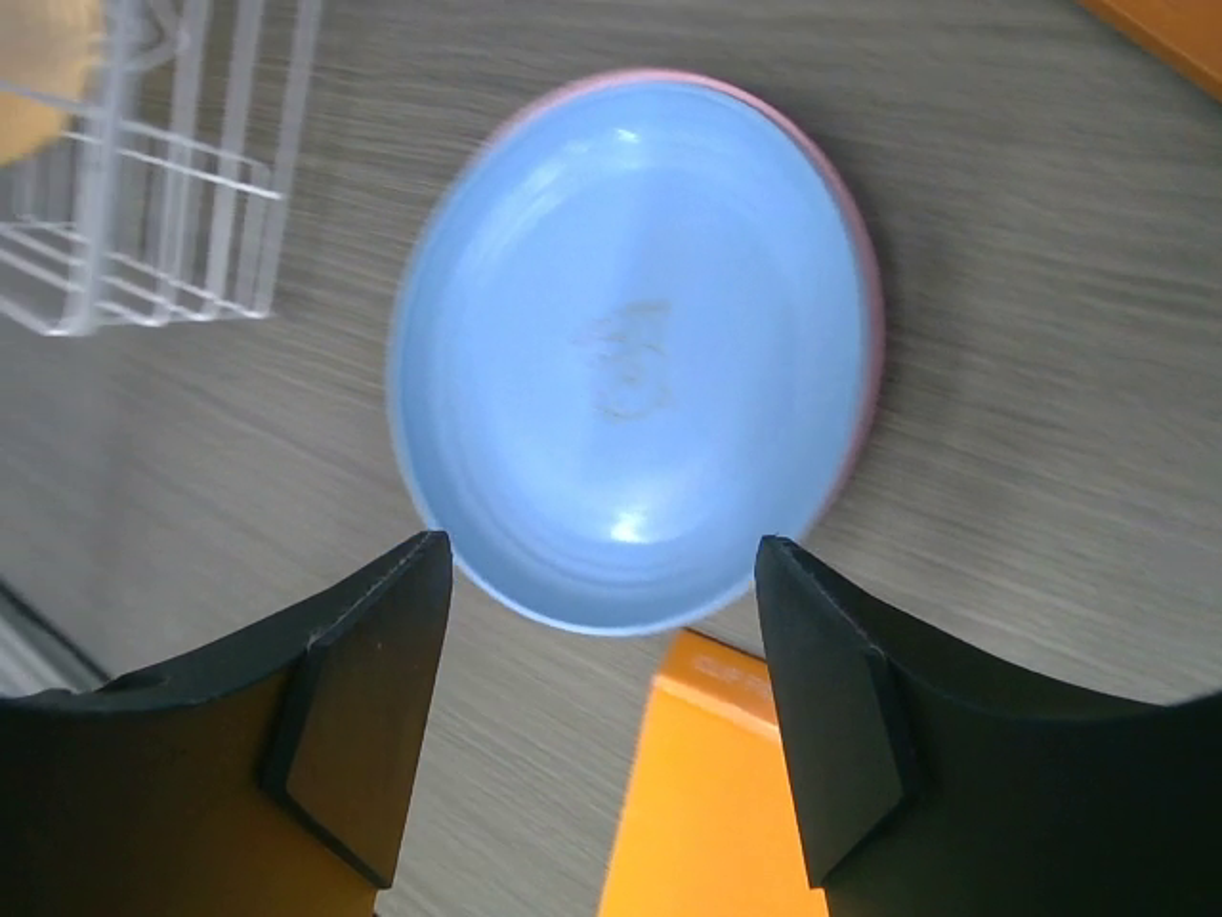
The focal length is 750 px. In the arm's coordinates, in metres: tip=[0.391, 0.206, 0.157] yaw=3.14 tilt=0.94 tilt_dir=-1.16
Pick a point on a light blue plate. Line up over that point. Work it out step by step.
Light blue plate: pixel (638, 335)
Spot straight below the gripper: (774, 497)
Error right in the image ≈ -0.057 m
Error up in the image ≈ 0.058 m
Image right, in the arm's axes = (cos(yaw), sin(yaw)) = (cos(3.14), sin(3.14)) = (-1.000, 0.002)
Image up, in the arm's axes = (-sin(yaw), cos(yaw)) = (-0.002, -1.000)
Move = error right * image right + error up * image up = -0.057 * (-1.000, 0.002) + 0.058 * (-0.002, -1.000) = (0.057, -0.058) m
Target = tip + move = (0.391, 0.206) + (0.057, -0.058) = (0.448, 0.148) m
Length of the move = sqrt(0.057^2 + (-0.058)^2) = 0.081 m
Lined up before moving (within 0.02 m)? 0.081 >= 0.02, so no
